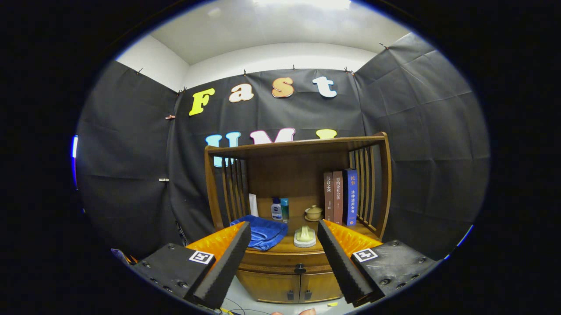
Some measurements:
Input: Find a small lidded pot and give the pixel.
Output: (314, 213)
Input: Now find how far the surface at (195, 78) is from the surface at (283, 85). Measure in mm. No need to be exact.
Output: 1217
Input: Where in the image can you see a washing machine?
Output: not in view
